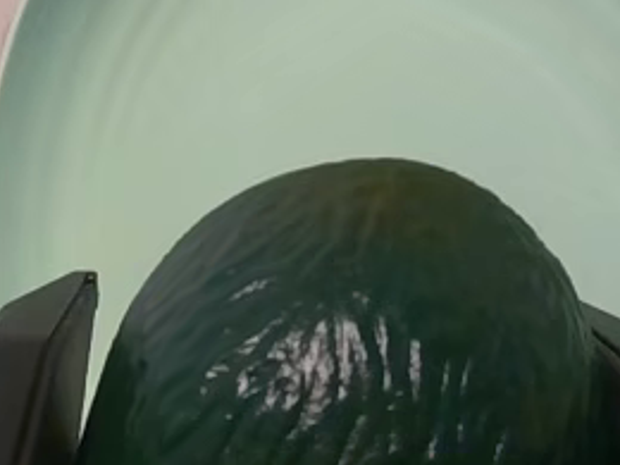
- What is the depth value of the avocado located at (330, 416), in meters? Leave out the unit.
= 0.083
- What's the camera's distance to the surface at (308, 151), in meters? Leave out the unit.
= 0.205
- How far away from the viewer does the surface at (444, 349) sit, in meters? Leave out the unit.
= 0.088
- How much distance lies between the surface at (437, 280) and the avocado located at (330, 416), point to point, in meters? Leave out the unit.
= 0.018
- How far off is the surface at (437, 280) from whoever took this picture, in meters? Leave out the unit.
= 0.092
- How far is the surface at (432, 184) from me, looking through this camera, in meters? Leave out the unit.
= 0.104
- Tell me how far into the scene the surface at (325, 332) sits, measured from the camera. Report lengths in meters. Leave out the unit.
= 0.087
